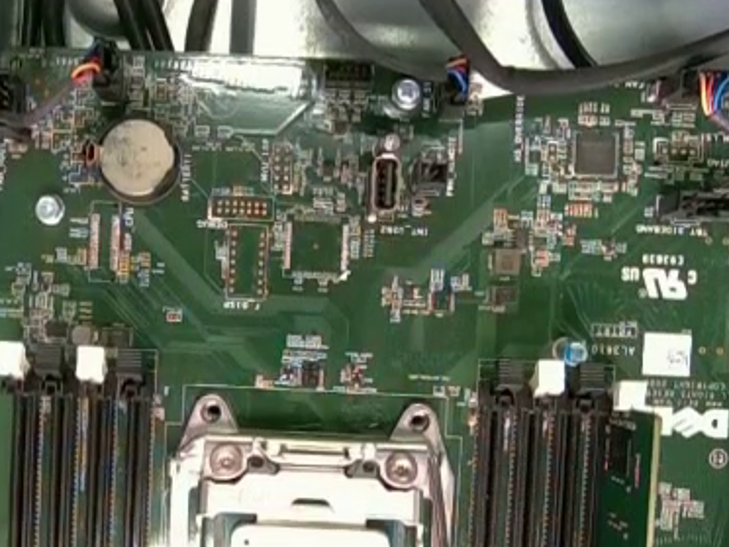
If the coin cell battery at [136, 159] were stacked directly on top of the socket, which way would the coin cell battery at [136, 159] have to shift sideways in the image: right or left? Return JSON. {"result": "right"}
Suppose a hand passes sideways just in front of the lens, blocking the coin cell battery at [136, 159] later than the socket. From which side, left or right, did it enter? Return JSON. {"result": "right"}
